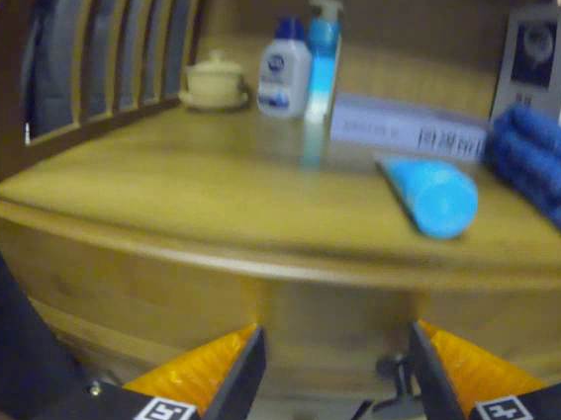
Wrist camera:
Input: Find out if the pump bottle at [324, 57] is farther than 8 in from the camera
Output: yes
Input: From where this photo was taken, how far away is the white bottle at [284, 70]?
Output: 13.2 in
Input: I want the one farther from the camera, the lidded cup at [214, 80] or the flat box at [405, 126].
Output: the lidded cup
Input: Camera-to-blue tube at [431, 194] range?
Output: 5.0 in
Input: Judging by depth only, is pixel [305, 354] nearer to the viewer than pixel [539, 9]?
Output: yes
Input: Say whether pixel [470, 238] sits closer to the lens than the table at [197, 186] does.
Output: yes
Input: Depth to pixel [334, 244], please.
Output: 5.2 in
